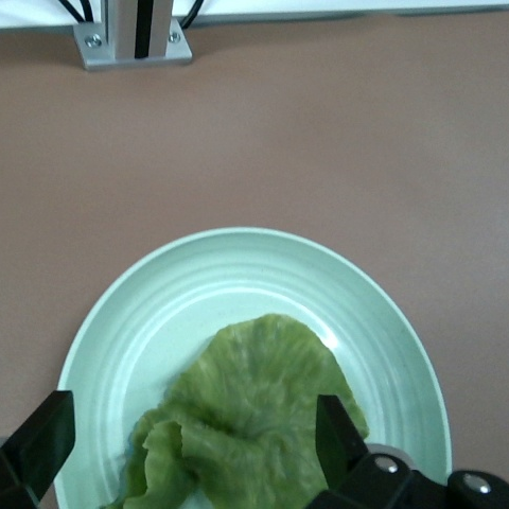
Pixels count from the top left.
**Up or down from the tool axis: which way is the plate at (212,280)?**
up

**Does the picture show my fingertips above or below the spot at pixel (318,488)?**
above

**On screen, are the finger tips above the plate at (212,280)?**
no

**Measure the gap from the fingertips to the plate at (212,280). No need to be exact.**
0.09 meters

